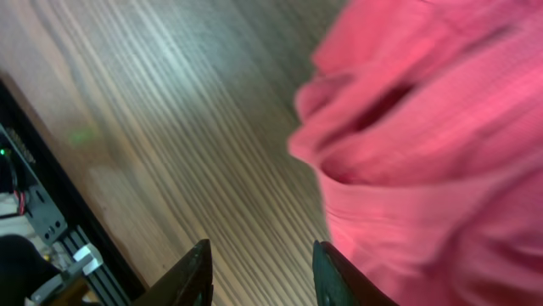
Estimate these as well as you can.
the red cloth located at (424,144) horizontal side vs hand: right
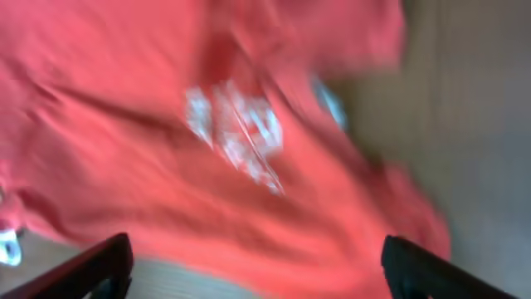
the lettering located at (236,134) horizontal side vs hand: left
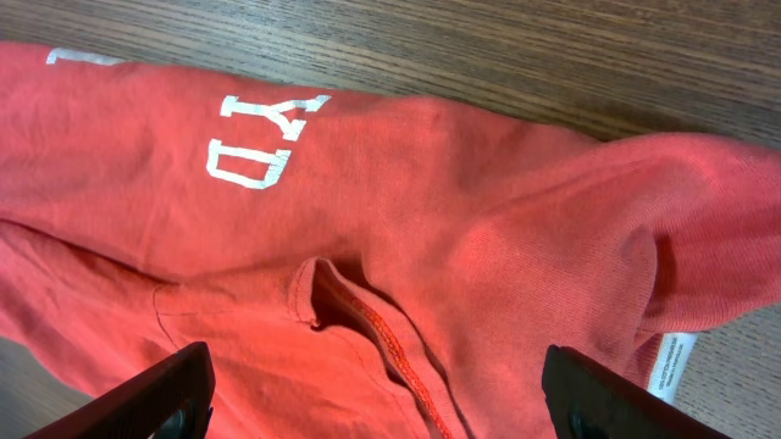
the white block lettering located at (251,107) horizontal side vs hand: left
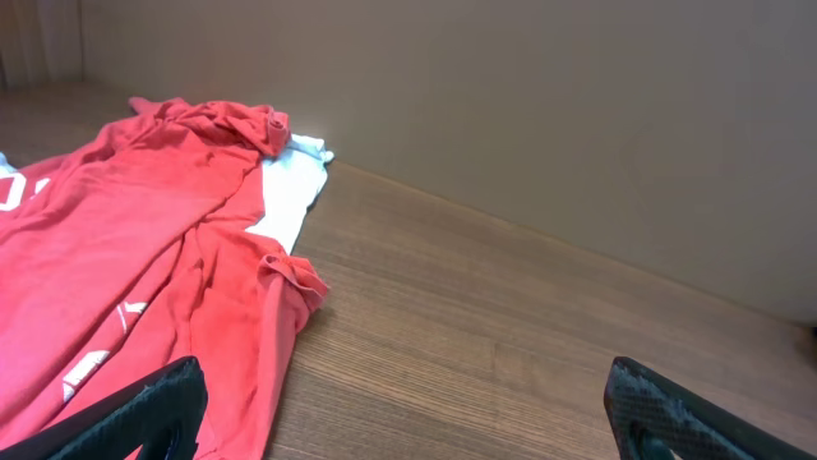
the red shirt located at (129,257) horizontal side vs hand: left
